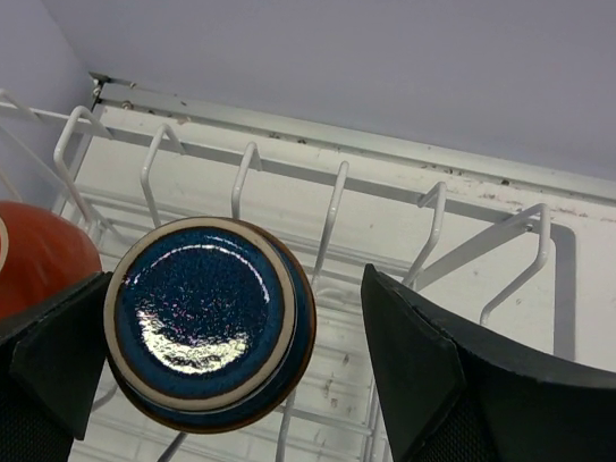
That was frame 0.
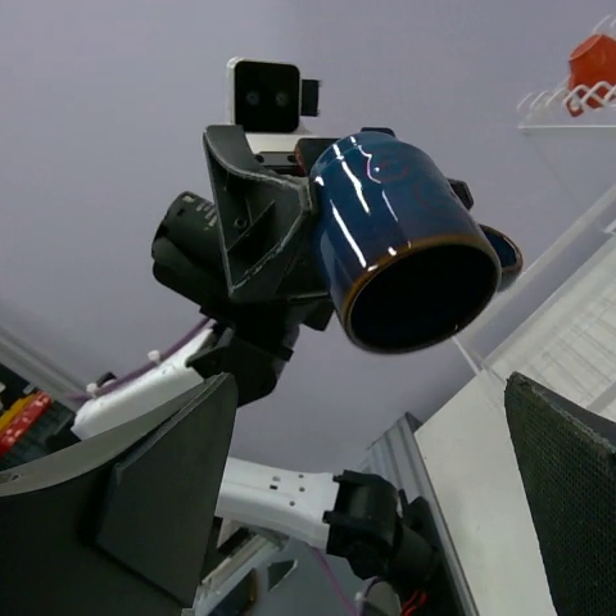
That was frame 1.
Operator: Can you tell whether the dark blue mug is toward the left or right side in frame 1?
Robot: Right
